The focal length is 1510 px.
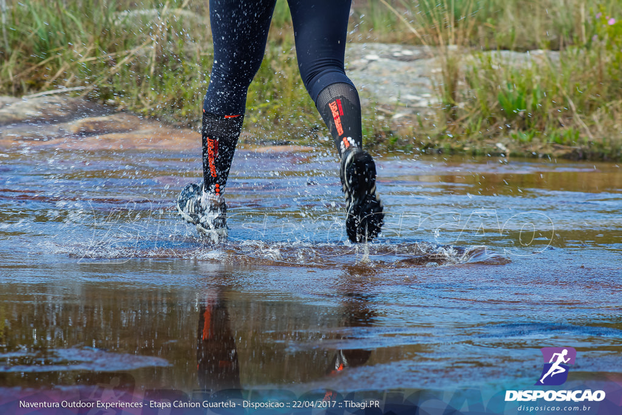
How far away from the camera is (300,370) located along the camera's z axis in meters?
2.57

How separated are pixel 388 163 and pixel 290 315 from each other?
669cm

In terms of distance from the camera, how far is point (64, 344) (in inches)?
109

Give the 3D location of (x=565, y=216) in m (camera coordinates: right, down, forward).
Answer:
(1.05, 0.04, 6.23)

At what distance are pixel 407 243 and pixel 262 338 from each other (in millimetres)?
2157

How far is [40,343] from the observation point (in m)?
2.76

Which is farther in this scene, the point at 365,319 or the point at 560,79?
the point at 560,79

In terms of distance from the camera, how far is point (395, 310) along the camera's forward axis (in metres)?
3.34

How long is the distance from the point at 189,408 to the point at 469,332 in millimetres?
869

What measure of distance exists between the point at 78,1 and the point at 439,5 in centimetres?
351

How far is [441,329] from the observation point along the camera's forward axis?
3062 mm

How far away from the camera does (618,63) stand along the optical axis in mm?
11953

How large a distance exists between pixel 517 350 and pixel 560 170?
673 cm

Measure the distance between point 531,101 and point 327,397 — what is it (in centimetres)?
968

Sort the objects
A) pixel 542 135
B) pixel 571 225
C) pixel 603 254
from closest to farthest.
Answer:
pixel 603 254 → pixel 571 225 → pixel 542 135

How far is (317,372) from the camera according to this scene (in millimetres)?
2561

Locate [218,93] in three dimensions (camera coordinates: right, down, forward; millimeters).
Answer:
(-317, -391, 5180)

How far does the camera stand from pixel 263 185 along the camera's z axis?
25.7 feet

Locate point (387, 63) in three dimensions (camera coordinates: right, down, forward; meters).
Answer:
(0.76, -1.43, 15.08)

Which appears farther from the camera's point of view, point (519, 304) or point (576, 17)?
point (576, 17)

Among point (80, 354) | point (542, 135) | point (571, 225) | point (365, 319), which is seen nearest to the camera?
point (80, 354)

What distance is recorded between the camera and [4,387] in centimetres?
236

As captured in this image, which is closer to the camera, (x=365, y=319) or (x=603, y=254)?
(x=365, y=319)
